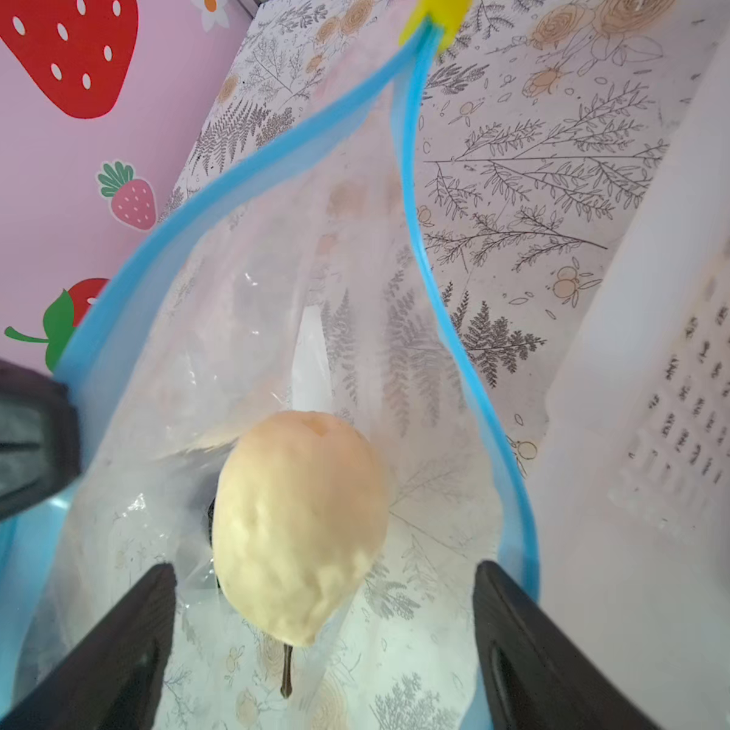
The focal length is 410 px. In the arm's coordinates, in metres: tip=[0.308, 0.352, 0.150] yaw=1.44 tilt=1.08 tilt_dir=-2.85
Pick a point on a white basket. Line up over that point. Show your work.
White basket: pixel (726, 510)
Going straight down, the gripper lands at: (498, 581)
Error right in the image ~ 0.087 m
Error up in the image ~ 0.022 m
Image right, in the arm's axes = (cos(yaw), sin(yaw)) = (cos(1.44), sin(1.44)) = (0.130, 0.991)
Image up, in the arm's axes = (-sin(yaw), cos(yaw)) = (-0.991, 0.130)
Move = error right * image right + error up * image up = 0.087 * (0.130, 0.991) + 0.022 * (-0.991, 0.130) = (-0.010, 0.089) m
Goal = tip + move = (0.308, 0.352) + (-0.010, 0.089) = (0.298, 0.441) m
Distance to move = sqrt((-0.010)**2 + 0.089**2) = 0.090 m
Lined up before moving (within 0.02 m)? 0.090 >= 0.02, so no
